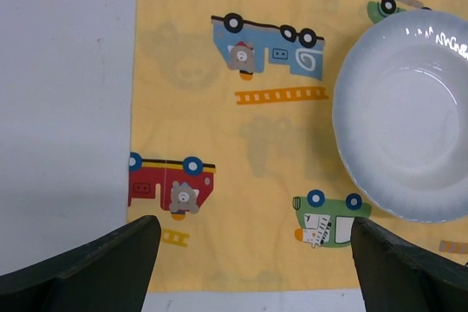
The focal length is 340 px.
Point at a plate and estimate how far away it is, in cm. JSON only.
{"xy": [426, 96], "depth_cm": 35.3}
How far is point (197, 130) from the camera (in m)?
0.314
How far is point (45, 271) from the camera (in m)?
0.084
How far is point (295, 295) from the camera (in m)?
0.343
